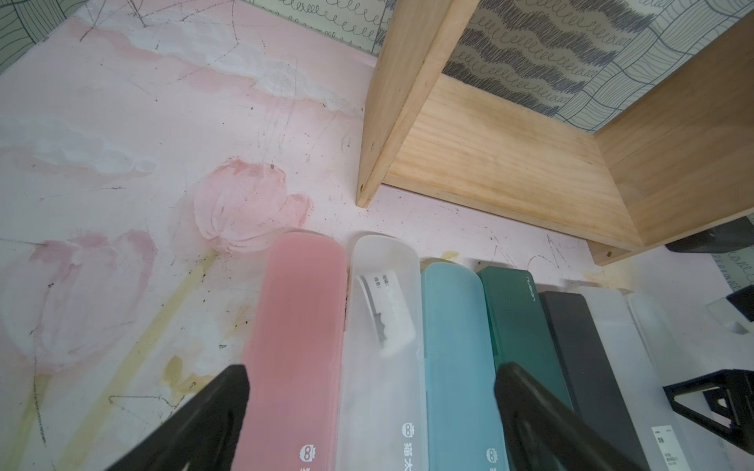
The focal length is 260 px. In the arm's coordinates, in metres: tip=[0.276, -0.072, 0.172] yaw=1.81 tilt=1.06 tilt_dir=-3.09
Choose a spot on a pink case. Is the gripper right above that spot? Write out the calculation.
Pink case: at (294, 349)
Spot straight below the gripper: (318, 394)
Offset right in the image ≈ -0.022 m
Offset up in the image ≈ 0.030 m
Image right, in the arm's axes = (cos(yaw), sin(yaw)) = (cos(1.81), sin(1.81)) = (-0.237, 0.972)
Image up, in the arm's axes = (-sin(yaw), cos(yaw)) = (-0.972, -0.237)
Move = offset right * image right + offset up * image up = -0.022 * (-0.237, 0.972) + 0.030 * (-0.972, -0.237) = (-0.024, -0.028) m
Goal = tip + move = (0.276, -0.072) + (-0.024, -0.028) = (0.252, -0.100) m
Distance to move = sqrt((-0.024)^2 + (-0.028)^2) = 0.037 m
Lined up (within 0.02 m)? 0.037 >= 0.02, so no
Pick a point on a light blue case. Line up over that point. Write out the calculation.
Light blue case: at (467, 444)
Spot straight below the gripper: (318, 394)
Offset right in the image ≈ 0.130 m
Offset up in the image ≈ -0.034 m
Image right, in the arm's axes = (cos(yaw), sin(yaw)) = (cos(1.81), sin(1.81)) = (-0.237, 0.972)
Image up, in the arm's axes = (-sin(yaw), cos(yaw)) = (-0.972, -0.237)
Move = offset right * image right + offset up * image up = 0.130 * (-0.237, 0.972) + (-0.034) * (-0.972, -0.237) = (0.002, 0.134) m
Goal = tip + move = (0.276, -0.072) + (0.002, 0.134) = (0.278, 0.062) m
Distance to move = sqrt(0.002^2 + 0.134^2) = 0.134 m
Lined up already (within 0.02 m)? 0.134 >= 0.02, so no
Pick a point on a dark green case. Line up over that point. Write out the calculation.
Dark green case: at (519, 331)
Spot straight below the gripper: (318, 394)
Offset right in the image ≈ 0.207 m
Offset up in the image ≈ 0.056 m
Image right, in the arm's axes = (cos(yaw), sin(yaw)) = (cos(1.81), sin(1.81)) = (-0.237, 0.972)
Image up, in the arm's axes = (-sin(yaw), cos(yaw)) = (-0.972, -0.237)
Move = offset right * image right + offset up * image up = 0.207 * (-0.237, 0.972) + 0.056 * (-0.972, -0.237) = (-0.103, 0.188) m
Goal = tip + move = (0.276, -0.072) + (-0.103, 0.188) = (0.173, 0.116) m
Distance to move = sqrt((-0.103)^2 + 0.188^2) = 0.214 m
Lined up already (within 0.02 m)? 0.214 >= 0.02, so no
